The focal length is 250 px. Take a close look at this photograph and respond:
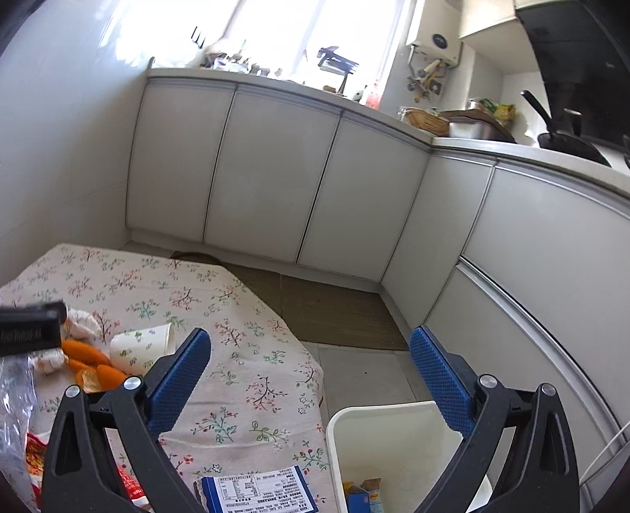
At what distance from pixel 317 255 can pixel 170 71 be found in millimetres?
978

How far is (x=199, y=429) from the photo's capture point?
0.633 ft

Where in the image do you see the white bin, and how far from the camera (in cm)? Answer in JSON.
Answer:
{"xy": [396, 446], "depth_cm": 33.1}

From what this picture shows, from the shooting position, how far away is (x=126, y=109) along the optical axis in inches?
23.42

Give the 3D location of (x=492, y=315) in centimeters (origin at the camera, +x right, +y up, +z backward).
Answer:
(43.8, -14.2, -48.8)

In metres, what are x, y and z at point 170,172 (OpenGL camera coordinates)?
(-0.557, 0.327, -0.806)

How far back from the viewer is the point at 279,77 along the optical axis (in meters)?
1.195

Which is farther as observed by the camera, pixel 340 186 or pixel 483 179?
pixel 340 186

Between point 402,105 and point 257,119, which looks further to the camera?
point 402,105

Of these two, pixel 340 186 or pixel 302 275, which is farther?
pixel 302 275

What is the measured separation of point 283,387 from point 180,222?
85.1 cm

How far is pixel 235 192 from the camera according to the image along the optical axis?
878 millimetres

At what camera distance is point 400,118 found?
4.005 feet

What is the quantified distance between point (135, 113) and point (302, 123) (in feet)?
2.207

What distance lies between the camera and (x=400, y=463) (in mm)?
331

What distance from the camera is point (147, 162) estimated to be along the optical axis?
2.531 ft

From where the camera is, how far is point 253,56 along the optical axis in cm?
112.8

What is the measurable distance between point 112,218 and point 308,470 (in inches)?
41.27
